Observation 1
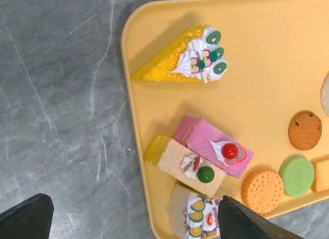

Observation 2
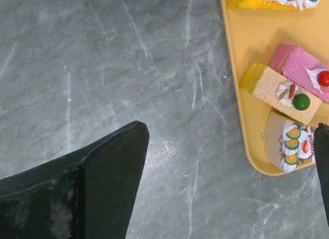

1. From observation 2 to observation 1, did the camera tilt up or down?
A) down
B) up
B
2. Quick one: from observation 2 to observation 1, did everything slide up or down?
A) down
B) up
A
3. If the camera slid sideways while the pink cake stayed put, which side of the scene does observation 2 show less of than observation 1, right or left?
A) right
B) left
A
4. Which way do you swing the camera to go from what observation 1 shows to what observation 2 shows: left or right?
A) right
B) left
B
